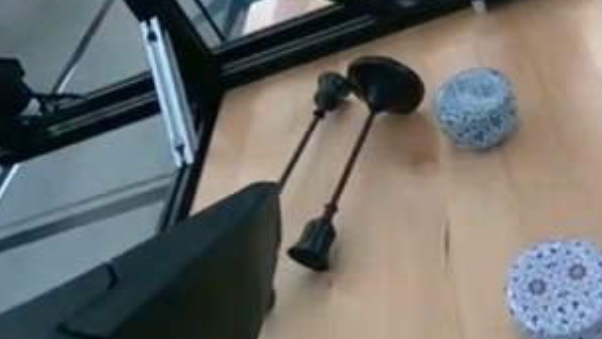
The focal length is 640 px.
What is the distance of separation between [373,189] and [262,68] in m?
0.250

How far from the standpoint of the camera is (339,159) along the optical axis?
550 mm

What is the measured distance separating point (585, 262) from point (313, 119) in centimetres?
30.3

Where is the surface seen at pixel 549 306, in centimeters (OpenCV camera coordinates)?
(12.9, 7.2, 32.5)

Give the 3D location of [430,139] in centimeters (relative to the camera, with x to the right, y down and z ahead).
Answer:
(10.5, -2.4, 51.3)

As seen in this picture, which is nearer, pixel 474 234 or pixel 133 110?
pixel 474 234

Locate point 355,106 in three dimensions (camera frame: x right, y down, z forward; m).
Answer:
(0.051, -0.059, 0.593)

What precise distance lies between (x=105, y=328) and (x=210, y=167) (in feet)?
1.878

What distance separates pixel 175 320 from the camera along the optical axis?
0.252 feet

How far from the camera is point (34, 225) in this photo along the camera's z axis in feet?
7.693

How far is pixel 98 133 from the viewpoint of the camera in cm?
78.5

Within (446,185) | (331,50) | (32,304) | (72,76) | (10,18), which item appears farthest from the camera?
(10,18)

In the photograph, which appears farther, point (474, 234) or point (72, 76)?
point (72, 76)

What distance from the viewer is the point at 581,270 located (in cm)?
32.8

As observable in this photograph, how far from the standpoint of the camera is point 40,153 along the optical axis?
2.660ft

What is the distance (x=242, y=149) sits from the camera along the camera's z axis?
631 millimetres

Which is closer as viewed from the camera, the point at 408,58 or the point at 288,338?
the point at 288,338

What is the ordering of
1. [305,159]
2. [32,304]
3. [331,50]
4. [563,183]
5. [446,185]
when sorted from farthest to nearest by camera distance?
[331,50]
[305,159]
[446,185]
[563,183]
[32,304]

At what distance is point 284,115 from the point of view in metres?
0.635

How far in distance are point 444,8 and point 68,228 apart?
6.120 feet

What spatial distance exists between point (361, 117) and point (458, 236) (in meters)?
0.177

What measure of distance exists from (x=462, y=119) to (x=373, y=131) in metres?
0.112

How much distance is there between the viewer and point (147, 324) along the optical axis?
0.071 meters
